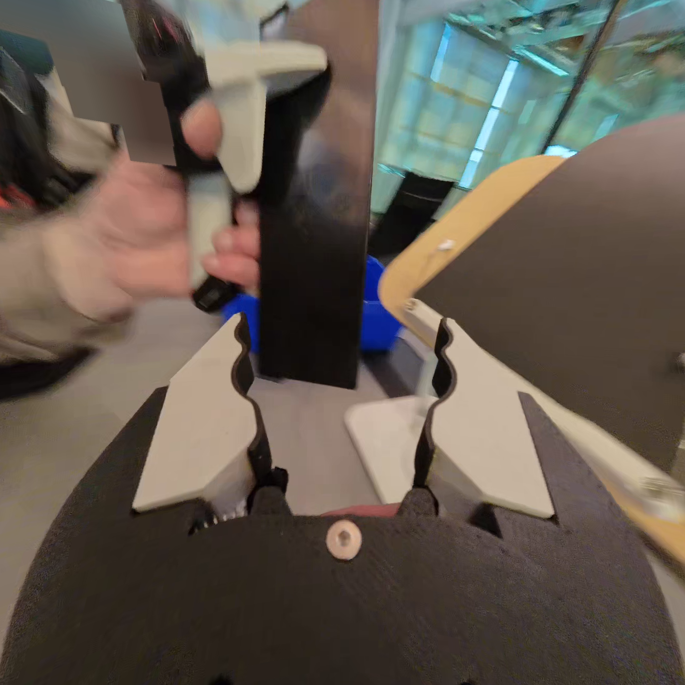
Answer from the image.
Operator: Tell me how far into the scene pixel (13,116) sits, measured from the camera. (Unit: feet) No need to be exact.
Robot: 5
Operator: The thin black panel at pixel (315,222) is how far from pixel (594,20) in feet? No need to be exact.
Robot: 18
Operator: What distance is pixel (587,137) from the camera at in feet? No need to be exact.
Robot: 15
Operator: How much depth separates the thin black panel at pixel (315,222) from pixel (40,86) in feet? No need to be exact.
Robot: 4
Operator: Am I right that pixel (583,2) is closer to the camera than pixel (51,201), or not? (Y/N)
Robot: N
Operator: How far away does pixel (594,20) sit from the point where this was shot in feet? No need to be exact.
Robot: 11
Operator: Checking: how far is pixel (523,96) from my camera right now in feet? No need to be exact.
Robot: 16
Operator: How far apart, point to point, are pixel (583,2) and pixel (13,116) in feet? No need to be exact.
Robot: 17
